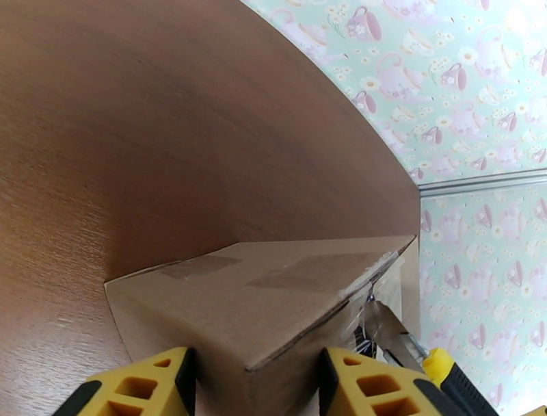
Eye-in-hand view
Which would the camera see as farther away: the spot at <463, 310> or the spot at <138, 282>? The spot at <463, 310>.
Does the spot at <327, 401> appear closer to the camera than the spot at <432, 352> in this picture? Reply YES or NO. YES.
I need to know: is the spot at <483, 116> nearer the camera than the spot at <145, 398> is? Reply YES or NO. NO.
